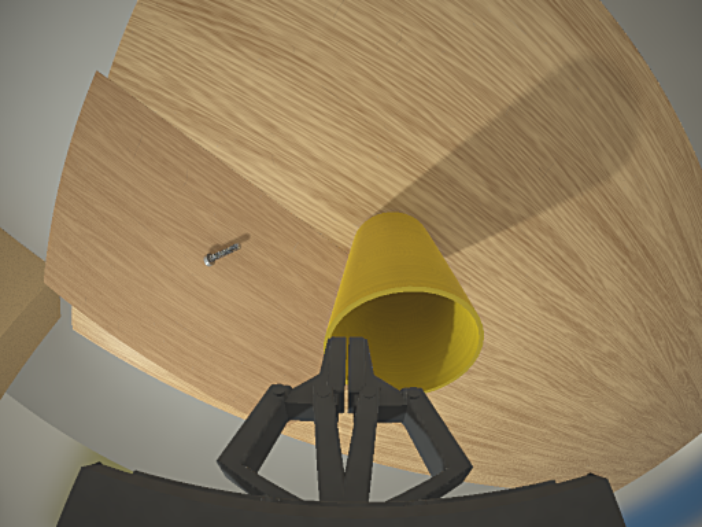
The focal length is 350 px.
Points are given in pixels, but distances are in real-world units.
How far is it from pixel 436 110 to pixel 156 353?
0.399m

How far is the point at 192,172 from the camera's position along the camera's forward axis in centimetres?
24.9

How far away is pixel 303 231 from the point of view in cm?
27.6

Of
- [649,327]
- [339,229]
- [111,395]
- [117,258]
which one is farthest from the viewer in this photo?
[111,395]

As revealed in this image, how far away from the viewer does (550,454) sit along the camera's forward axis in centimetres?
52.1

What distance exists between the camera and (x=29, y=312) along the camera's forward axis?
48.44 inches

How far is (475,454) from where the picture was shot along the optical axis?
19.49 inches

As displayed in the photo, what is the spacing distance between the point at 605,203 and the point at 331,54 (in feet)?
0.854

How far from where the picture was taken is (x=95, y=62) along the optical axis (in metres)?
0.903

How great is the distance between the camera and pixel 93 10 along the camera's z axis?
0.786m

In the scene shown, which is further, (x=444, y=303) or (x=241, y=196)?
(x=241, y=196)

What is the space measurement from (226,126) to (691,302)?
1.931 ft

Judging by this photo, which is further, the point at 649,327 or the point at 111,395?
the point at 111,395

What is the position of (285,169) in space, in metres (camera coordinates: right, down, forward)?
(-0.048, -0.070, 0.248)

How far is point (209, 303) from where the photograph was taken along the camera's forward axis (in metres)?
0.323

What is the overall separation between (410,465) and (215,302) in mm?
429

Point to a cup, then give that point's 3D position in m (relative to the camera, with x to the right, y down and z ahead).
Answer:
(409, 320), at (0.044, 0.043, 0.256)

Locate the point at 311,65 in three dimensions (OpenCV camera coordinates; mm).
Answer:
(-26, -133, 206)

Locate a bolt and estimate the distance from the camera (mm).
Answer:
(220, 254), 281 mm
